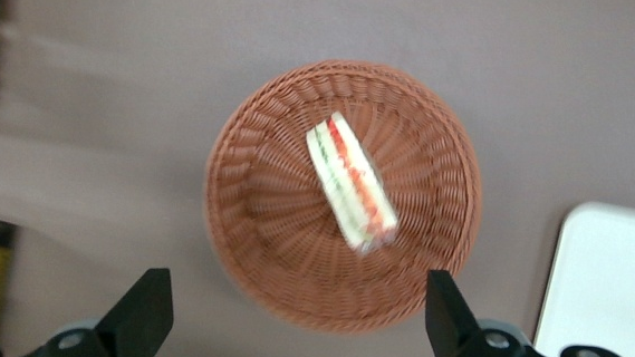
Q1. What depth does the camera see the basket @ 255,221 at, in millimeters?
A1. Its depth is about 500 millimeters.

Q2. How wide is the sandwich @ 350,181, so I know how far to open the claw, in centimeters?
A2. Best guess: 5.1 centimeters.

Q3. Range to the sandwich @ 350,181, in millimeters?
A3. Its depth is about 407 millimeters.

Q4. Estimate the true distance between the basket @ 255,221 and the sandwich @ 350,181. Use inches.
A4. About 6.0 inches, straight-line.

